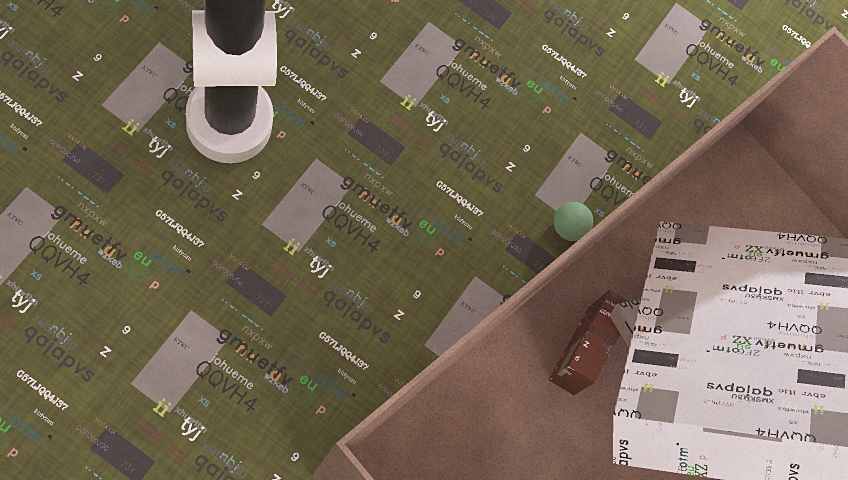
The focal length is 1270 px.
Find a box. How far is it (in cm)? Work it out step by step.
Pixel: (588, 346)
Endpoints: (566, 390), (618, 295)
Span in the image = √((618 - 566)² + (390 - 295)²) = 108 px
Real span ≈ 10.6 cm
Distance = focal length · real span / span in the image = 1270 · 10.6 / 108 = 124.6 cm
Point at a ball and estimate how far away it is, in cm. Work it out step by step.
Pixel: (573, 221)
Endpoints: (559, 234), (586, 207)
Span in the image = √((586 - 559)² + (234 - 207)²) = 38 px
Real span ≈ 3.8 cm
Distance = focal length · real span / span in the image = 1270 · 3.8 / 38 = 127.0 cm
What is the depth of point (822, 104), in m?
1.247
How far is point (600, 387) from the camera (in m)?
1.260
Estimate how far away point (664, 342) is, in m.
1.098
